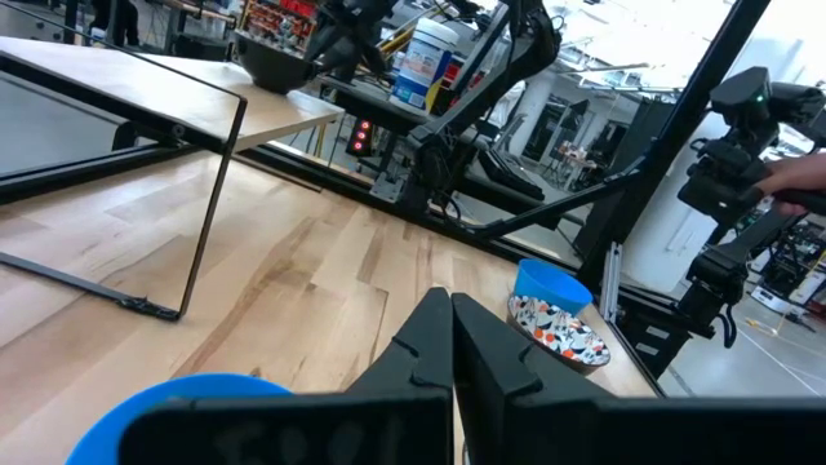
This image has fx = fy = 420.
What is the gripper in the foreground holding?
The gripper doesn't appear to be holding anything, as its dark fingers look closed together with nothing visible between them.
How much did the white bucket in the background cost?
I can't tell what the bucket cost from a photo.
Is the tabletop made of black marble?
No, the tabletop has a light wood look with visible grain, not black marble.
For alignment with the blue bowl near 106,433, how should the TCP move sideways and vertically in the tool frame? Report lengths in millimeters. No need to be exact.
left by 153 mm / down by 95 mm
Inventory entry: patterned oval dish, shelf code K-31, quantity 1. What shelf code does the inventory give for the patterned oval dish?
The inventory gives the shelf code as K-31.
